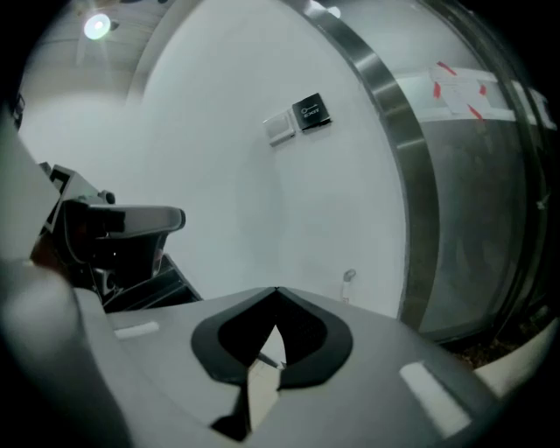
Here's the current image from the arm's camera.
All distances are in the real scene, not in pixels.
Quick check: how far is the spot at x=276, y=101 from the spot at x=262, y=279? 62.9 centimeters
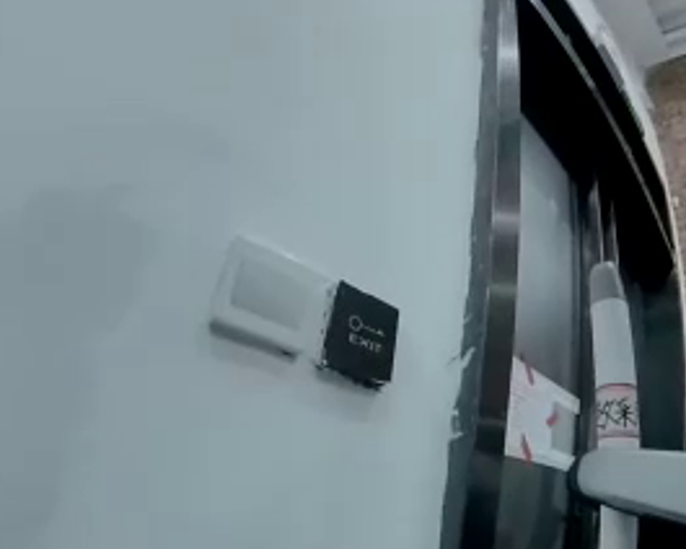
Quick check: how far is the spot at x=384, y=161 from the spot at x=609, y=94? 163.1 centimeters
